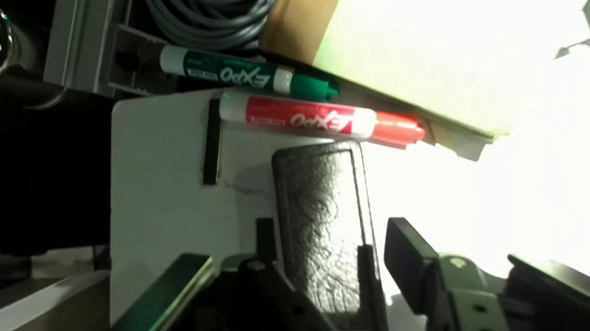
The length of the red marker at pixel <346, 122> is about 0.121m.
From where the picture was taken, the green marker at pixel <187, 63> is about 0.269m away.
For the red marker at pixel <346, 122>, the width is 0.016m.
The z-distance from the camera to the red marker at pixel <346, 122> is 0.236m.
